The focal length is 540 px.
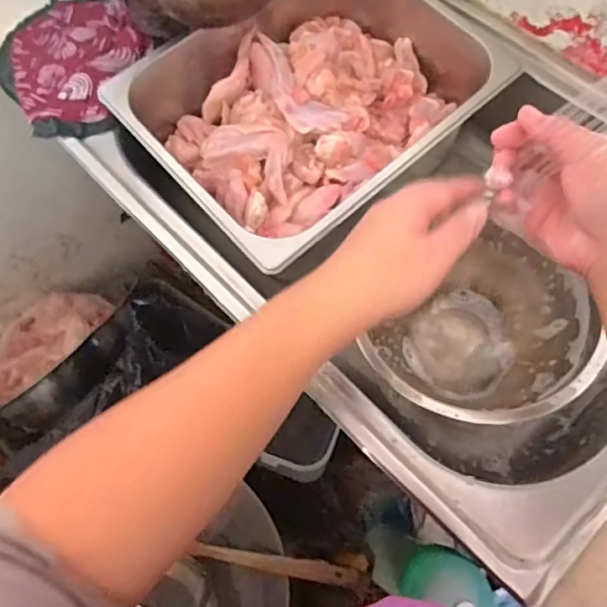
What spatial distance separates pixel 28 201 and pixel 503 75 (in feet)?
2.503

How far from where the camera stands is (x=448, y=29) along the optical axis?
22.80 inches

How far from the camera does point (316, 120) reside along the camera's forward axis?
545 mm

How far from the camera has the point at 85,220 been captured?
101.0 cm

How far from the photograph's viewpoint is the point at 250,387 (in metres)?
0.305

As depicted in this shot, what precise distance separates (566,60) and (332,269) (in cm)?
37.3

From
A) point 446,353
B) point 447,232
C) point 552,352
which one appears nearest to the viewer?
point 447,232

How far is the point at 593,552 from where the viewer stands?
0.369m

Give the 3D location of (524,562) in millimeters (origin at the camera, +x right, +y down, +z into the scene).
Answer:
(150, 175, 366)

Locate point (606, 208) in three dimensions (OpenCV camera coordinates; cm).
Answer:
(17.5, -5.5, 30.4)

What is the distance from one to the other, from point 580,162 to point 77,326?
0.892 metres

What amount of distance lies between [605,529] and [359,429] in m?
0.181

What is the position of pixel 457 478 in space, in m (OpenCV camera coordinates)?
(0.113, 0.127, 0.393)

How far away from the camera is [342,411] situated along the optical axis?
41.5 cm

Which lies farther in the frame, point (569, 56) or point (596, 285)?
point (569, 56)

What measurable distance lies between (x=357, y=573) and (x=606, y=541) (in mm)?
851

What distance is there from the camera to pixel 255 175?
548 mm

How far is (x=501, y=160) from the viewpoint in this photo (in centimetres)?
34.6

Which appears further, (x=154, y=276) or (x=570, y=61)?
(x=154, y=276)

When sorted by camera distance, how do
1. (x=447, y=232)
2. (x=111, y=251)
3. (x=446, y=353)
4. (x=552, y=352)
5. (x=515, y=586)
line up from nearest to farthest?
1. (x=447, y=232)
2. (x=515, y=586)
3. (x=552, y=352)
4. (x=446, y=353)
5. (x=111, y=251)

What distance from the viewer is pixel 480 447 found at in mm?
495

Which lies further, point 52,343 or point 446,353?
point 52,343

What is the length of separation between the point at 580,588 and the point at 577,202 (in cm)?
25.6
